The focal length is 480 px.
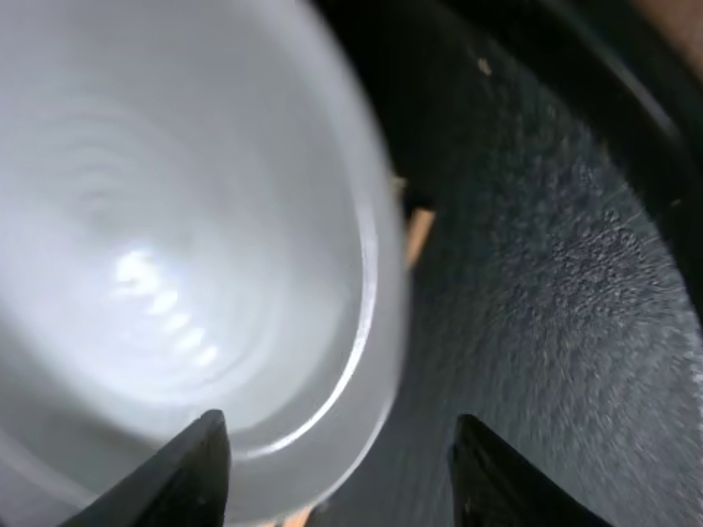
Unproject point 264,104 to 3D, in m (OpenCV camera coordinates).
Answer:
(-0.021, -0.038, 0.112)

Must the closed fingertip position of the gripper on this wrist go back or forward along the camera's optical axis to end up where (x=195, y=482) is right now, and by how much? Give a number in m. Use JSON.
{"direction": "back", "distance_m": 0.020}

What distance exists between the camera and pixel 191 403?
0.527ft

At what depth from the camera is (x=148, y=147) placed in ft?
0.413

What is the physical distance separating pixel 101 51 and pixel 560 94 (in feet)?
0.367

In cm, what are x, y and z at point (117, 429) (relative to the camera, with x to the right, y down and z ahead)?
(-8.7, 6.2, 17.3)

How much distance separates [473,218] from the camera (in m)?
0.114

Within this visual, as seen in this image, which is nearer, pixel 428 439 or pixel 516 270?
pixel 516 270

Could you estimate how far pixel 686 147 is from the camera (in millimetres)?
88

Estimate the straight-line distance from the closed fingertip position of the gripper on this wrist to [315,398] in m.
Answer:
0.045

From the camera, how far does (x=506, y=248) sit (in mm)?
115

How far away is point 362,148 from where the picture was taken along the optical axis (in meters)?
0.106

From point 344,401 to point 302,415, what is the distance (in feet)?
0.055

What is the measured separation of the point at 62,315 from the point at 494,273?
0.145 meters

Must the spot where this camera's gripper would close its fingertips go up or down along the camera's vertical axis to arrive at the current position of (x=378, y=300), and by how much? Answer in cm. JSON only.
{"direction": "up", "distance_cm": 2.5}

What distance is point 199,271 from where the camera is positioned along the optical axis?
5.41 inches

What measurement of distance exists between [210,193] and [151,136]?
22mm

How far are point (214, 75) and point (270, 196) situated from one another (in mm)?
32

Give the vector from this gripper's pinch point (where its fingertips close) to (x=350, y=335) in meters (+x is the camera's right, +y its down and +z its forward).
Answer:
(0.003, -0.015, 0.031)

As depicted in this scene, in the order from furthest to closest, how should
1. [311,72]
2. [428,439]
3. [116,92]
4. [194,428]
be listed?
[428,439] → [116,92] → [311,72] → [194,428]

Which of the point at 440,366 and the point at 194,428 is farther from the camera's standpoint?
the point at 440,366

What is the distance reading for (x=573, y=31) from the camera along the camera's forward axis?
8.4 cm

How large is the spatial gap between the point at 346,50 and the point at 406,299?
62mm

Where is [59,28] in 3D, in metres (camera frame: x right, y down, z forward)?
(-0.077, -0.062, 0.122)

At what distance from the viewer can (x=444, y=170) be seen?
0.112 metres

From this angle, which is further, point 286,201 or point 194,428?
point 286,201

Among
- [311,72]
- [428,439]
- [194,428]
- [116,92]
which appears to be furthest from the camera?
[428,439]
